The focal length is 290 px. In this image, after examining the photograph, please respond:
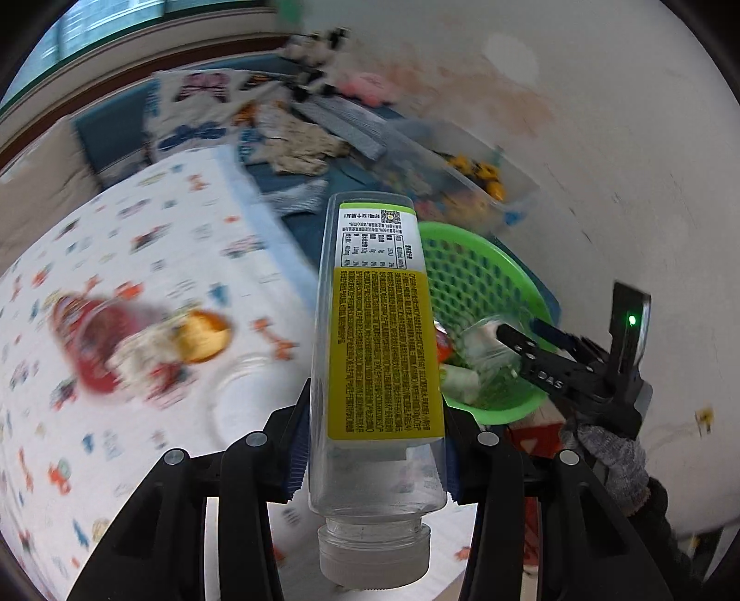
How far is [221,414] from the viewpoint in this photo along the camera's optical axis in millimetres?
202

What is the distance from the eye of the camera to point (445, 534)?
18.8cm

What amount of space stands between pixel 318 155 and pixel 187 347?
89.2 cm

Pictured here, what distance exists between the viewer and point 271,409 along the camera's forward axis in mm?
216

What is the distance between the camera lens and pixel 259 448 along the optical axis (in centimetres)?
7.1

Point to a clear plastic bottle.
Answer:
(377,360)

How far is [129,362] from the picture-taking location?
157mm

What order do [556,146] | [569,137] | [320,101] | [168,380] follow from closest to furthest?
1. [168,380]
2. [569,137]
3. [556,146]
4. [320,101]

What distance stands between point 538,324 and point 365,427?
29.5 centimetres

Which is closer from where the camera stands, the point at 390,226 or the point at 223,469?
the point at 223,469

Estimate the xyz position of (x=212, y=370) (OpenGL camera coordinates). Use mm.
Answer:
(-136, -48, -218)

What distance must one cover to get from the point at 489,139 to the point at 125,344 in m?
1.012

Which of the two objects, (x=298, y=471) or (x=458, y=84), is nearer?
(x=298, y=471)

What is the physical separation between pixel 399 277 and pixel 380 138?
0.895 metres

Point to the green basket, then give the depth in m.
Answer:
(481, 286), 0.426 m

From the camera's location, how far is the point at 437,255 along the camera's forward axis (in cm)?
40.5

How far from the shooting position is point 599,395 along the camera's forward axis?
0.508 feet

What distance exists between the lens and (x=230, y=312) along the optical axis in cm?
24.9

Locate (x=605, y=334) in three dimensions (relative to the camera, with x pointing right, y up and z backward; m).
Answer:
(0.807, -0.065, -0.726)
